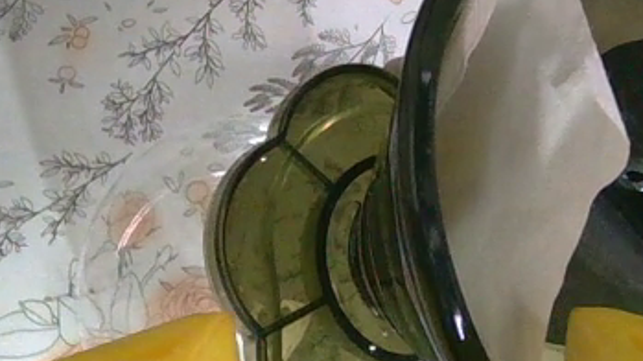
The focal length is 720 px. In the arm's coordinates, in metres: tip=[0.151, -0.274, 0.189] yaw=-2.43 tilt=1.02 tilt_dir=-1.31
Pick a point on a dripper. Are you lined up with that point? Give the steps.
Dripper: at (328, 264)
Going straight down, the gripper lands at: (403, 343)
Error right in the picture ≈ 0.023 m (as if seen from straight overhead; perspective puts the point's pixel left of the landing spot)
Error up in the picture ≈ 0.022 m
Picture right, in the arm's axes = (cos(yaw), sin(yaw)) = (cos(-2.43), sin(-2.43)) = (-0.757, -0.653)
Picture up, in the arm's axes = (-sin(yaw), cos(yaw)) = (0.653, -0.757)
Move = error right * picture right + error up * picture up = 0.023 * (-0.757, -0.653) + 0.022 * (0.653, -0.757) = (-0.003, -0.032) m
Target = tip + move = (0.151, -0.274) + (-0.003, -0.032) = (0.148, -0.306) m
Length of the move = sqrt((-0.003)^2 + (-0.032)^2) = 0.032 m
Lined up (within 0.02 m)? 0.032 >= 0.02, so no
